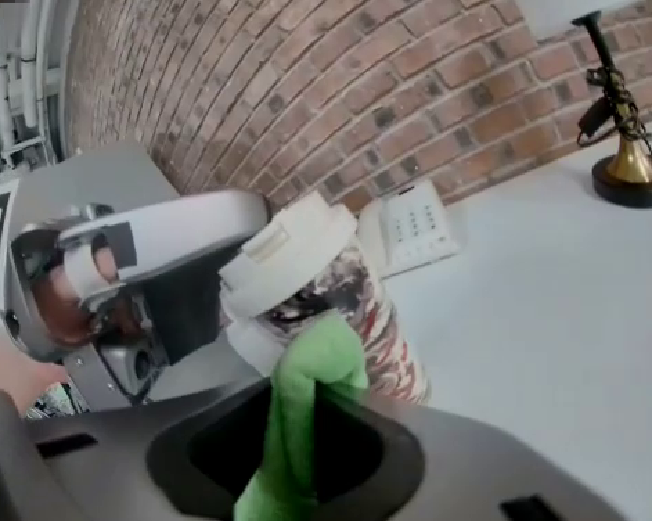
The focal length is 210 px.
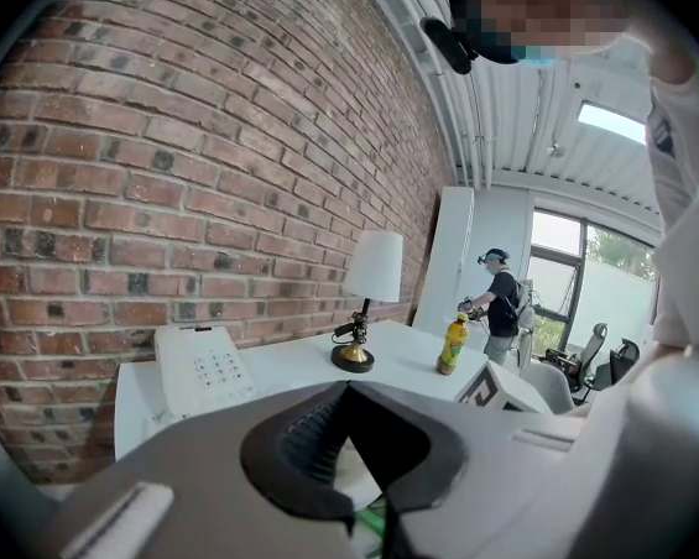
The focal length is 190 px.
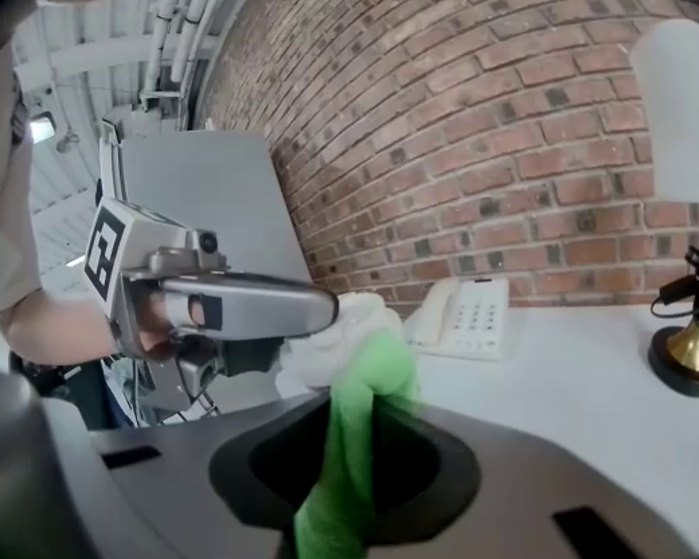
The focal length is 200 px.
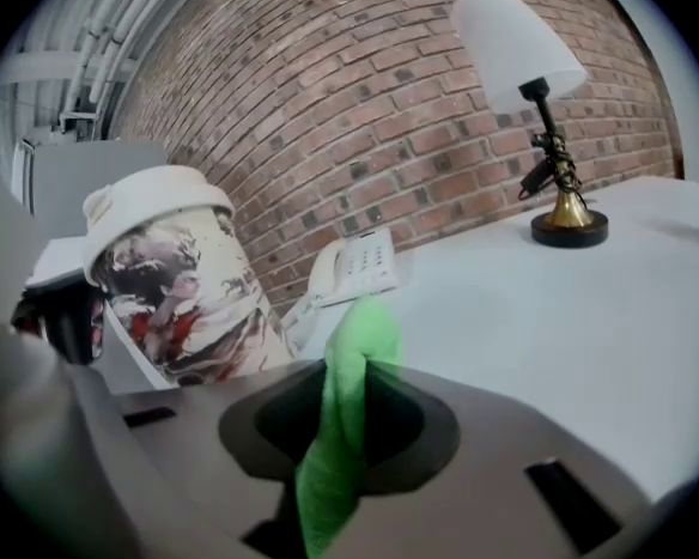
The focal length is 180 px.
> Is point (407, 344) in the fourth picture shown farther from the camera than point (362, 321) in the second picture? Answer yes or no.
No
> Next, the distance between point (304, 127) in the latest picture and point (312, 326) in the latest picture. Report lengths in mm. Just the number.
474
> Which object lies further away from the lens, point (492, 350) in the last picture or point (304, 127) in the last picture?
point (304, 127) in the last picture
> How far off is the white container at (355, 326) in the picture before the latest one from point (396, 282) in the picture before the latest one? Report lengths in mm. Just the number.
490
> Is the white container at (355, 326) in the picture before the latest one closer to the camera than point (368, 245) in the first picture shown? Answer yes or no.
Yes
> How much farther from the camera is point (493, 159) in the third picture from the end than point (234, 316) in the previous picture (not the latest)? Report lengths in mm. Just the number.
1967
